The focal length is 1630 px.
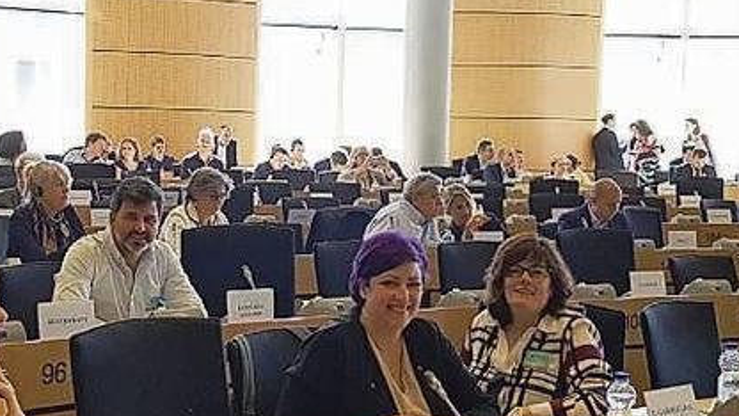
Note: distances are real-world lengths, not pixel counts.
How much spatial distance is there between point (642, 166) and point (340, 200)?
868 cm

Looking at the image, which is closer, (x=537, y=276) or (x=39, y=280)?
(x=537, y=276)

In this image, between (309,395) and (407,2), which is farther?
(407,2)

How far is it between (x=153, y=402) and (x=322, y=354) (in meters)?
0.58

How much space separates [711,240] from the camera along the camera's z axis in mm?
11066

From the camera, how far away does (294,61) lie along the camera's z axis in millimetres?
21790

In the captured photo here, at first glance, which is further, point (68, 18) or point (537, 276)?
point (68, 18)

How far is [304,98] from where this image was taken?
21923 millimetres

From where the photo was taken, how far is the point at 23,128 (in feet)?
62.5

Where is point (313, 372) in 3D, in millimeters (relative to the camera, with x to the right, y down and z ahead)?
(-153, 450, 4454)

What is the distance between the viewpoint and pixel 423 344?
4595 mm

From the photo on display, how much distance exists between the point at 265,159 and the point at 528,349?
1615cm

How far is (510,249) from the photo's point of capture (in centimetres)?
493

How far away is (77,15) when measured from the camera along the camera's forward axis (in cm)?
1944

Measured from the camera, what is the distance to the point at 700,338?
547cm

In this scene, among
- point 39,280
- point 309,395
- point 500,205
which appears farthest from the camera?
point 500,205

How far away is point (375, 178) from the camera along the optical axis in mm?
14708

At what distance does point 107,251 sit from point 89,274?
4.9 inches

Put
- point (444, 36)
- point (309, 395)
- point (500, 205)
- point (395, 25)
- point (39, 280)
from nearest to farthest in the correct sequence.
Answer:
point (309, 395), point (39, 280), point (500, 205), point (444, 36), point (395, 25)

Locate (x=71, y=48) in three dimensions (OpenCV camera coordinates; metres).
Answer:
(-3.58, -1.92, 19.50)

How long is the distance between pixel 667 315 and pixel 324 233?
434 cm

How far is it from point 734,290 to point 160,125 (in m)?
12.8

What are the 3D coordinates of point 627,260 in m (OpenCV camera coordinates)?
(1.30, 0.27, 8.36)
